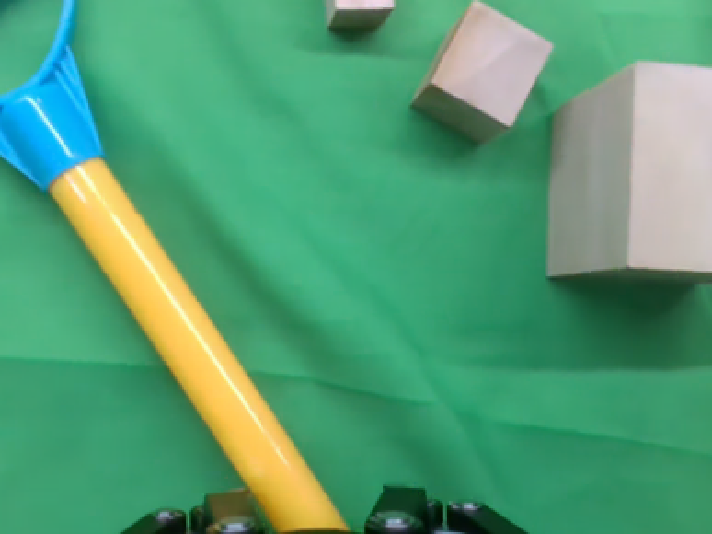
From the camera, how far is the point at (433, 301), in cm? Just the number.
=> 29.4
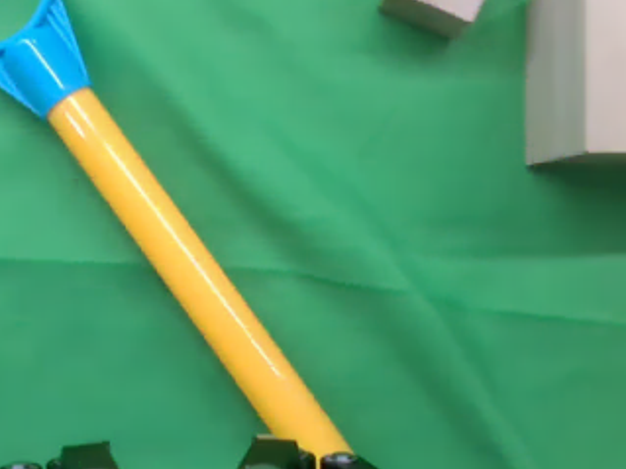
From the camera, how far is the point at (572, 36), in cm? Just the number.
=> 28.9
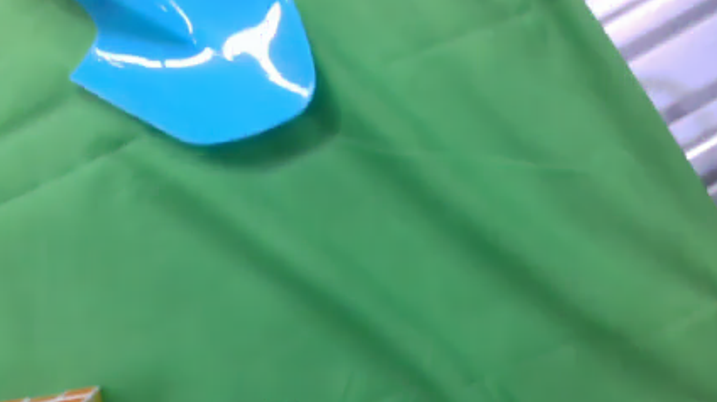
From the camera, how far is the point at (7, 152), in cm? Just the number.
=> 38.6
